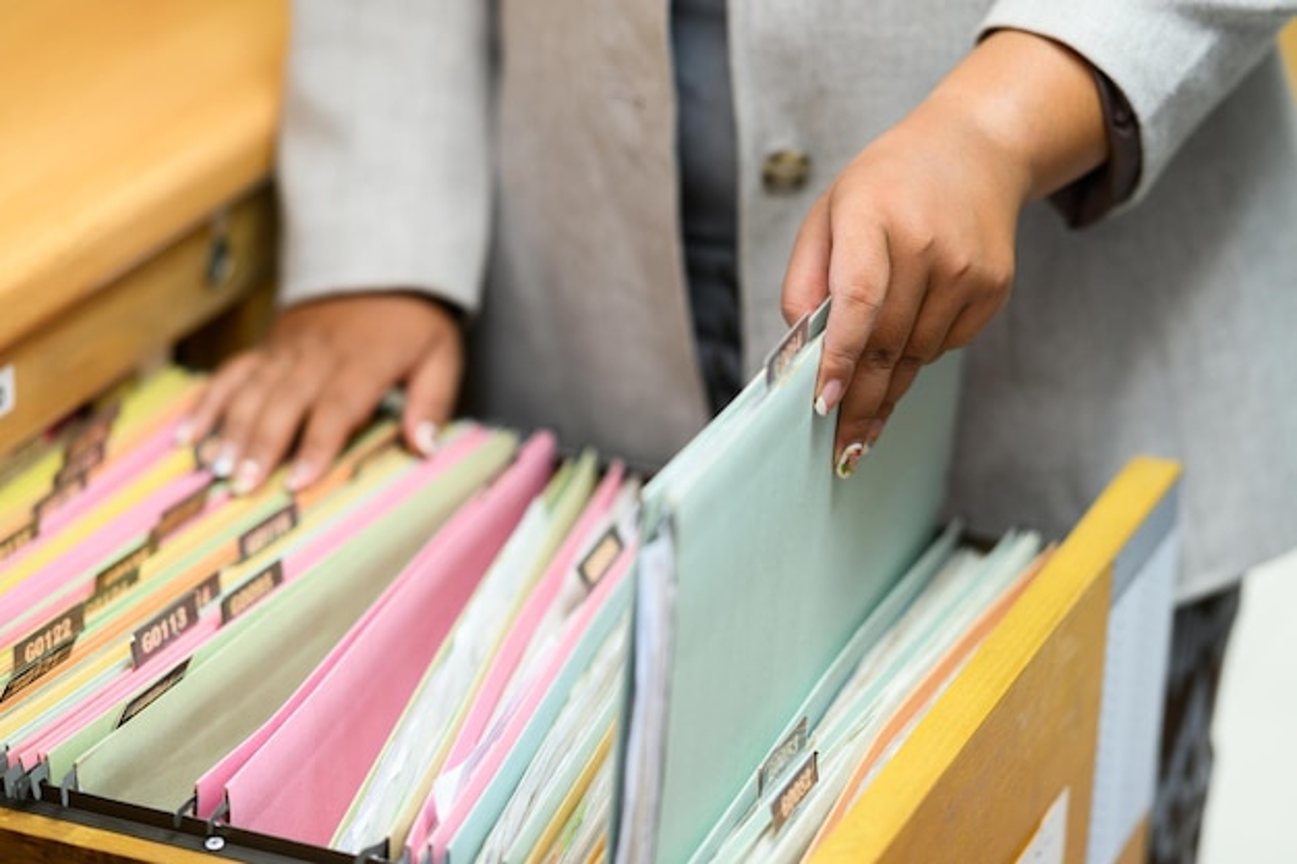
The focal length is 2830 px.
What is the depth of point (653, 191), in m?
1.615
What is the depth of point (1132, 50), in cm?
141.4
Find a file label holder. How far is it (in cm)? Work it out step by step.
Pixel: (794, 792)
Edges: (771, 825), (819, 755)
Size in pixels = sqrt((819 - 771)**2 + (825 - 755)**2) = 85 px
Physical size ~ 3.8 cm
Depth = focal length * physical size / size in pixels = 2830 * 3.8 / 85 = 126.5 cm
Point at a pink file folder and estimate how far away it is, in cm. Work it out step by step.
Pixel: (210, 626)
Edges: (23, 759), (483, 432)
Size in pixels = sqrt((483 - 23)**2 + (759 - 432)**2) = 564 px
Physical size ~ 28.6 cm
Depth = focal length * physical size / size in pixels = 2830 * 28.6 / 564 = 143.5 cm
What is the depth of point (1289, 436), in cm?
162.3
